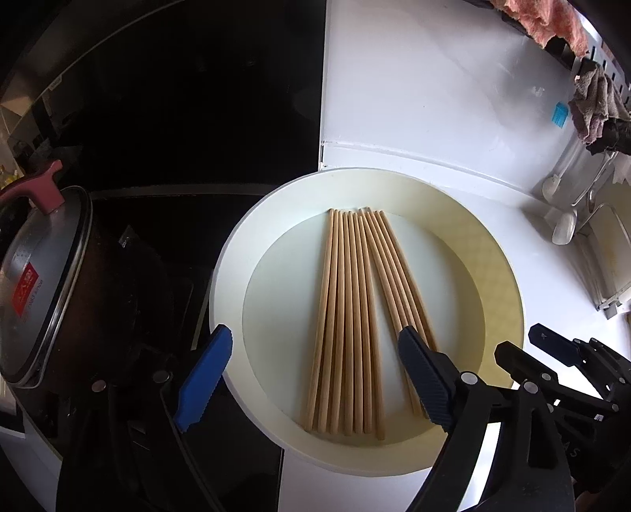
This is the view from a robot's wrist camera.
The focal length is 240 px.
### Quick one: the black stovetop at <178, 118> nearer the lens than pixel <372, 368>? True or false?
false

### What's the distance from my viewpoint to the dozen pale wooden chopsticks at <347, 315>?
Looking through the camera, the dozen pale wooden chopsticks at <347, 315> is about 21.6 cm away.

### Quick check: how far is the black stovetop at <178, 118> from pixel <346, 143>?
Between the black stovetop at <178, 118> and pixel <346, 143>, the distance is 25.1 cm.

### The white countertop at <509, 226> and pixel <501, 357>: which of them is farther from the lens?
Out of the white countertop at <509, 226> and pixel <501, 357>, the one further from the camera is the white countertop at <509, 226>.

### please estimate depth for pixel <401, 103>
Pixel <401, 103> appears at a camera distance of 27.2 cm.

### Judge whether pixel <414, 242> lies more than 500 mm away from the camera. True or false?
false

